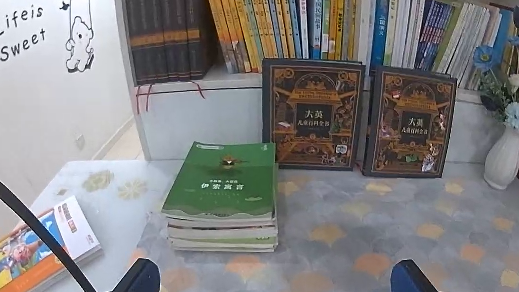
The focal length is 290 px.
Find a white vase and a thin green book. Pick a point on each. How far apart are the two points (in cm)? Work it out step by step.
White vase: at (503, 159), depth ≈ 51.7 cm
Thin green book: at (221, 182), depth ≈ 47.5 cm
Gap in the image plane ≈ 61.9 cm
Depth gap = 51.7 - 47.5 = 4.2 cm
Straight-line distance = √(gap in the image plane² + depth gap²) = √(61.9² + 4.2²) = 62.0 cm
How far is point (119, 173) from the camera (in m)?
0.625
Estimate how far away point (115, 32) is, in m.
1.930
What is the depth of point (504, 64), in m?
0.481
